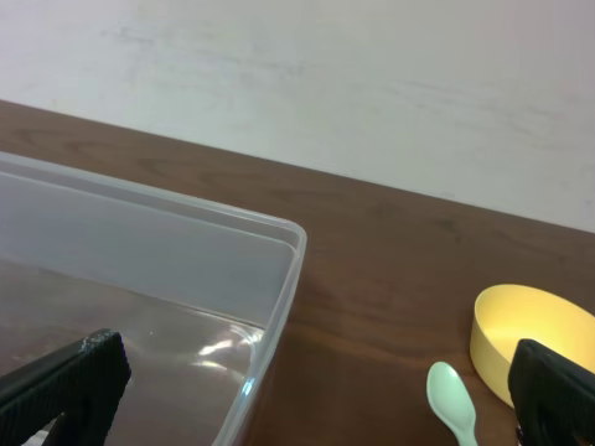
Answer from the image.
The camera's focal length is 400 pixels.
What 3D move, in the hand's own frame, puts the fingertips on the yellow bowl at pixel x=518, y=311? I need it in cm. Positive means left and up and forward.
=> (-18.4, -15.2, 22.4)
